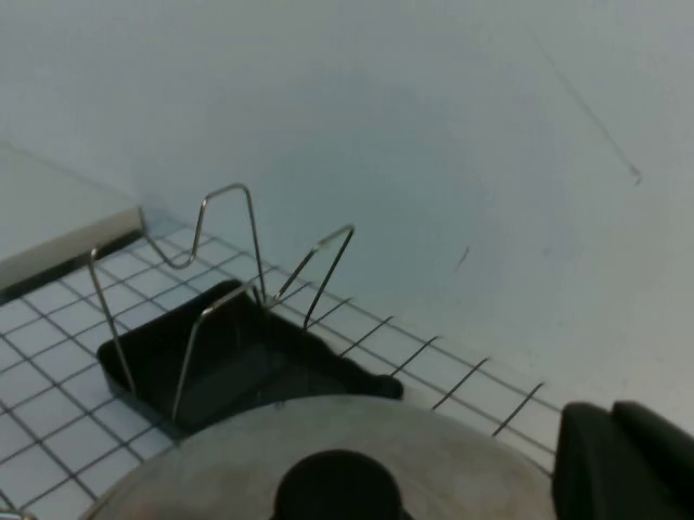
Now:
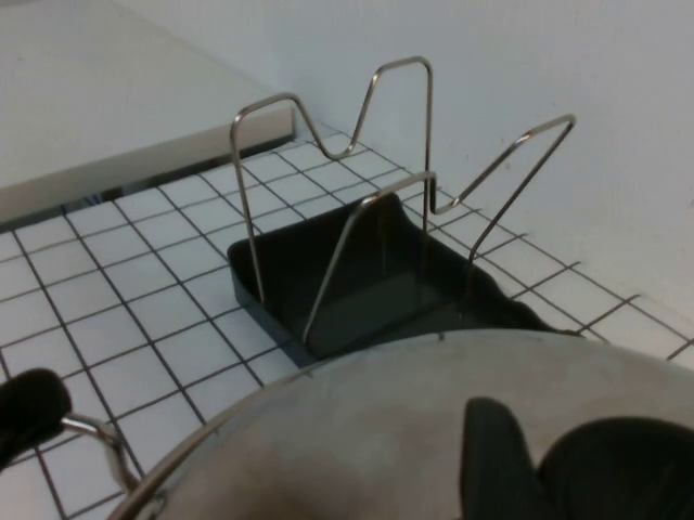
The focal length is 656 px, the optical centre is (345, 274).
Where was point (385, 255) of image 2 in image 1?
[237, 332]
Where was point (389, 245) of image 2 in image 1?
[240, 323]
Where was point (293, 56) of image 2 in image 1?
[135, 164]
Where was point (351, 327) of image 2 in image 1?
[215, 399]
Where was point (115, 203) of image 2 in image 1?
out of view
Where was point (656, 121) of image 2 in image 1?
[420, 213]
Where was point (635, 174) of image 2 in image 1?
[415, 250]
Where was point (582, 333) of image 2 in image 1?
[395, 375]
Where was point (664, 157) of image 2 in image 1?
[430, 237]
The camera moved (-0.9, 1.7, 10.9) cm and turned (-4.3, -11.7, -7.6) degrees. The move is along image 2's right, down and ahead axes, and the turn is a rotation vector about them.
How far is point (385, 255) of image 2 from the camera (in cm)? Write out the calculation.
In image 1: (237, 332)
Lens distortion: small
Corrected for the turn = (237, 332) rotated by (4.3, 11.7, 7.6) degrees = (368, 276)
Disparity in y = 276 - 255 = 21 px
Pixels from centre = 276 - 274 = 2 px
Depth = (focal length * move down - pixels from centre * move ahead) / disparity = (656 * 1.7 - 2 * 10.9) / 21 = (1115.2 - 21.8) / 21 = 1093.4 / 21 = 52.1 cm
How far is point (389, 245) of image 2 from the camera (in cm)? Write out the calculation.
In image 1: (240, 323)
Lens distortion: small
Corrected for the turn = (240, 323) rotated by (4.3, 11.7, 7.6) degrees = (372, 268)
Disparity in y = 268 - 245 = 23 px
Pixels from centre = 268 - 274 = -6 px
Depth = (focal length * move down - pixels from centre * move ahead) / disparity = (656 * 1.7 - (-6) * 10.9) / 23 = (1115.2 - (-65.4)) / 23 = 1180.6 / 23 = 51.3 cm
